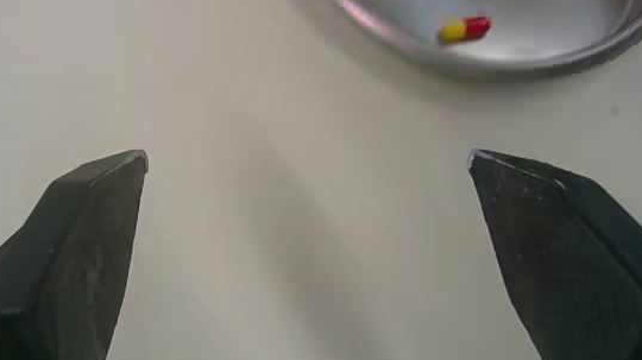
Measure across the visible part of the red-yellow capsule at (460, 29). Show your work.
Real size ~ 1.9 cm
Endpoints: (439, 32), (489, 27)
Size in pixels = sqrt((489 - 439)**2 + (32 - 27)**2) = 50 px
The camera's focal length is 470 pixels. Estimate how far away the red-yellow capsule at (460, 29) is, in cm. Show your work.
Distance from the camera = focal length * real size / size in pixels = 470 * 1.9 / 50 = 17.9 cm
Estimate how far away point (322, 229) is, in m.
0.17
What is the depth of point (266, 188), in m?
0.18
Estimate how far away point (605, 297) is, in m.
0.06
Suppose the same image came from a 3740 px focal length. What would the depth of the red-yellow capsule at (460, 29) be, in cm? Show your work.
Distance from the camera = focal length * real size / size in pixels = 3740 * 1.9 / 50 = 142.1 cm
